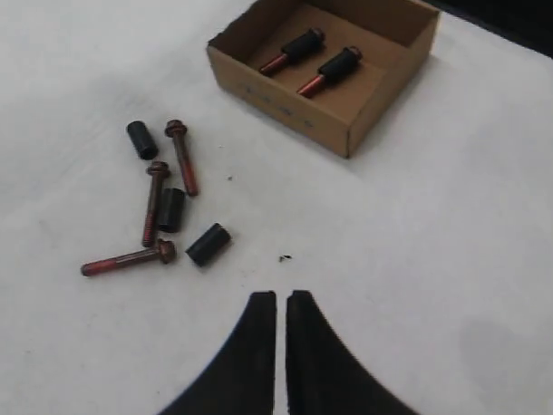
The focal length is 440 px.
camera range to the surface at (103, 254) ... 35.8cm
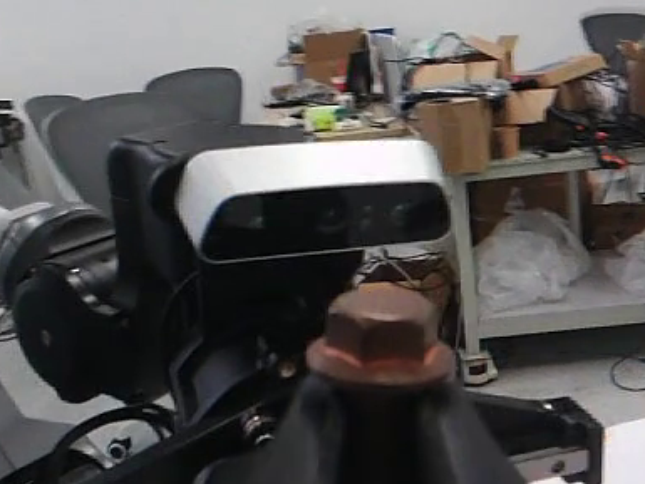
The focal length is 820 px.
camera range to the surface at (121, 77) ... 356.0cm
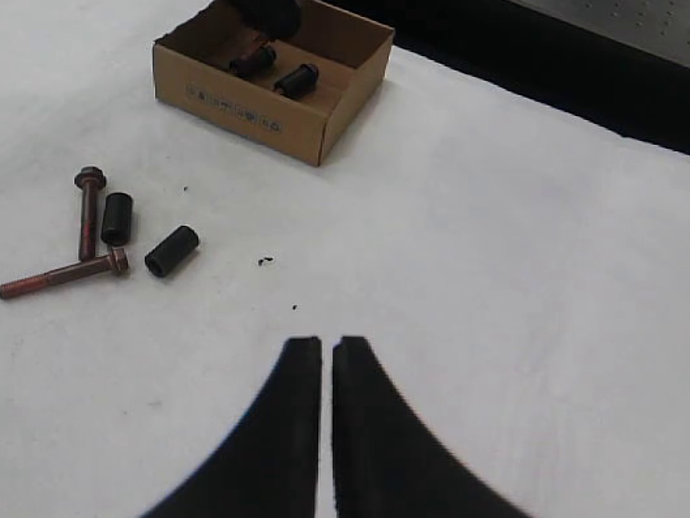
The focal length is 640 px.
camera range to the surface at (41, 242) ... 39.9cm
